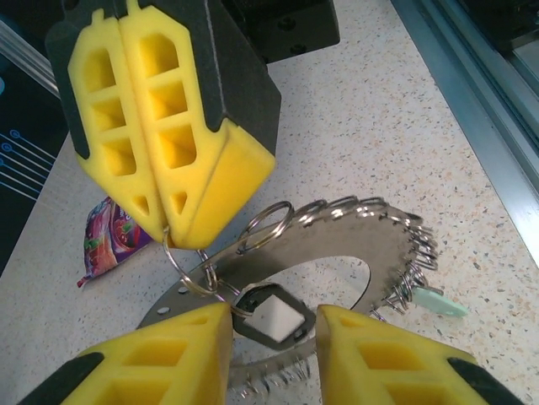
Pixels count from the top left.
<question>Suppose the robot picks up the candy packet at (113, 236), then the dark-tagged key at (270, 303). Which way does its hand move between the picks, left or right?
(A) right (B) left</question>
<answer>(A) right</answer>
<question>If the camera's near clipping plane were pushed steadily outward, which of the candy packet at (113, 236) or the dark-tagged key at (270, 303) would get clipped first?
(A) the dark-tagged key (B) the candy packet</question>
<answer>(A) the dark-tagged key</answer>
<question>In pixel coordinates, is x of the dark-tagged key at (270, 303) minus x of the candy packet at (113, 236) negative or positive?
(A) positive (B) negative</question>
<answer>(A) positive</answer>
